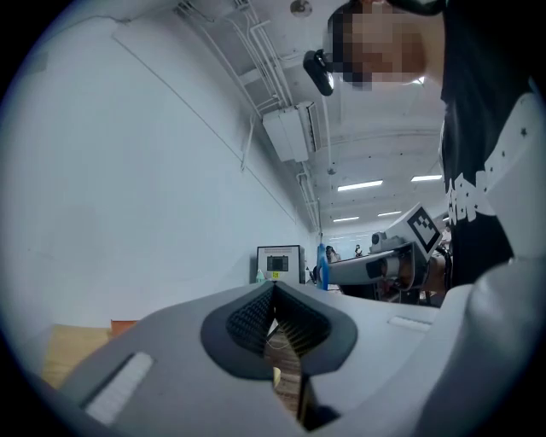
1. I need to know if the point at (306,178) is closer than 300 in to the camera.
yes
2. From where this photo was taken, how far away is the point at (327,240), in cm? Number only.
598.3
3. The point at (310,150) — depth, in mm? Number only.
2269
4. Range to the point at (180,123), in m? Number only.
0.664
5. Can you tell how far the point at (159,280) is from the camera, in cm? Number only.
47.4
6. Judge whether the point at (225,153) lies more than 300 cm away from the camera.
no
